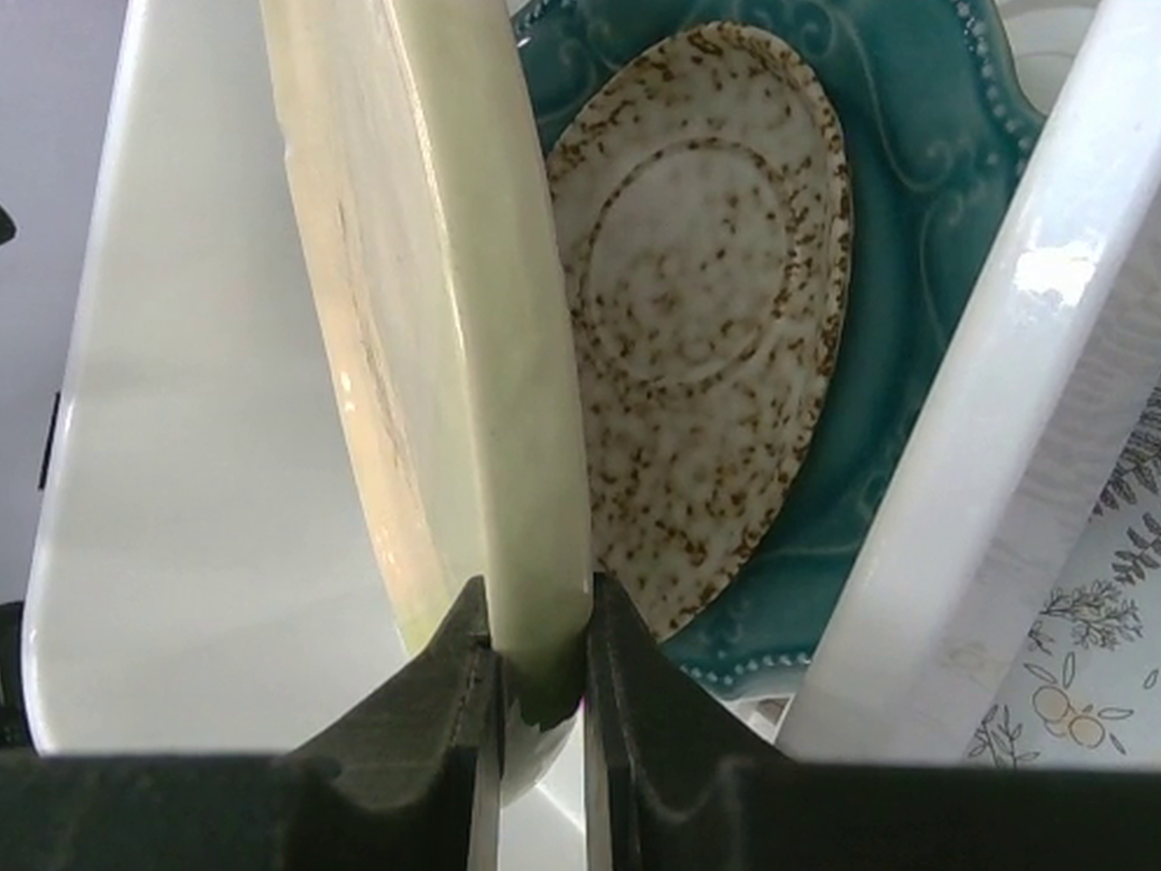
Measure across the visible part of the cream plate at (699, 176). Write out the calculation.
Real size ≈ 12.8 cm
Opposite edges: (680, 36), (746, 555)
Size in the image = √((746 - 680)² + (555 - 36)²) = 523 px
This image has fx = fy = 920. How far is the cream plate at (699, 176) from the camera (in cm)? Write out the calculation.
Depth = focal length × real size / size in the image = 920 × 12.8 / 523 = 22.5 cm
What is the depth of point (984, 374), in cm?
9.8
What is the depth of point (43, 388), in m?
0.759
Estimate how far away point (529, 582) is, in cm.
10.7
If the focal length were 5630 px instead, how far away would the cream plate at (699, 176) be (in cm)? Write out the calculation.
Depth = focal length × real size / size in the image = 5630 × 12.8 / 523 = 137.8 cm
